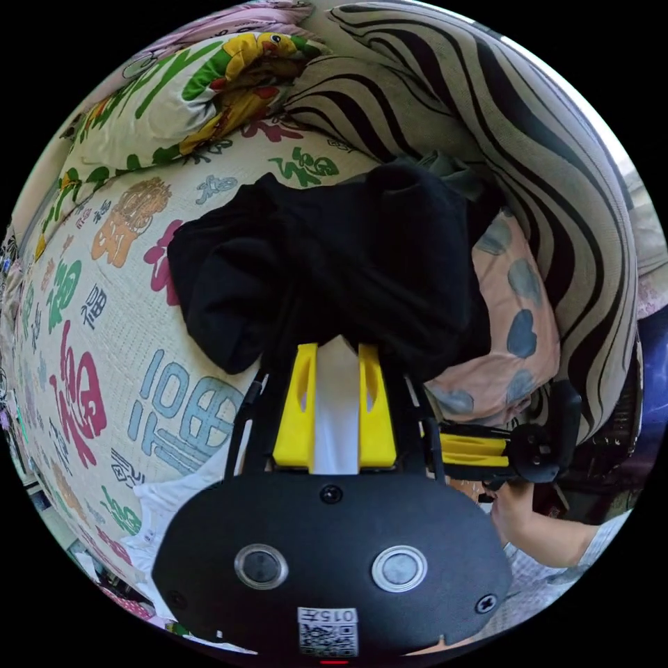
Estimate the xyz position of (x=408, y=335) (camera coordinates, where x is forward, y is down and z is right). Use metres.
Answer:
(0.115, -0.004, 0.043)

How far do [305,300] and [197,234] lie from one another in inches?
6.18

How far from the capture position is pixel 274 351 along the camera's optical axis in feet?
0.558

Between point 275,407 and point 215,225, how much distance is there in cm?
21.7

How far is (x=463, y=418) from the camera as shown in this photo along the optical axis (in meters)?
0.220

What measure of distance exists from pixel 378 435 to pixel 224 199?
0.332 m

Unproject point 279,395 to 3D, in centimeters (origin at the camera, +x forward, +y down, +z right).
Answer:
(8.5, 2.4, -2.7)

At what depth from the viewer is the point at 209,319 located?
14.5 centimetres

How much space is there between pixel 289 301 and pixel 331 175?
27.0 centimetres

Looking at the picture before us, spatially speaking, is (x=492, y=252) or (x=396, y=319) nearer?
(x=396, y=319)

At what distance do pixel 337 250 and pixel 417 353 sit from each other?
90 mm

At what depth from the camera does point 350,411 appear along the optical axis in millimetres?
204

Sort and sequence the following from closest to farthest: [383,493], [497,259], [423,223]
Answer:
[383,493], [423,223], [497,259]

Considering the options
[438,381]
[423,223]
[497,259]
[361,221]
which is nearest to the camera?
[423,223]

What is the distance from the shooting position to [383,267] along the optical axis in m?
0.115

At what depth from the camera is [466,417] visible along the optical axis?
0.212m

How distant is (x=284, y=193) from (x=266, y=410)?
0.631 ft

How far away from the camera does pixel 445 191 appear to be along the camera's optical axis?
0.092 metres

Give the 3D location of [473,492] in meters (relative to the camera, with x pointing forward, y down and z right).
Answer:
(0.247, 0.282, 0.256)

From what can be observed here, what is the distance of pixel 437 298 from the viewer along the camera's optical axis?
10.3cm

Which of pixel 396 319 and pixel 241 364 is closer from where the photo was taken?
pixel 396 319

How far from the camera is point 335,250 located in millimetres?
133
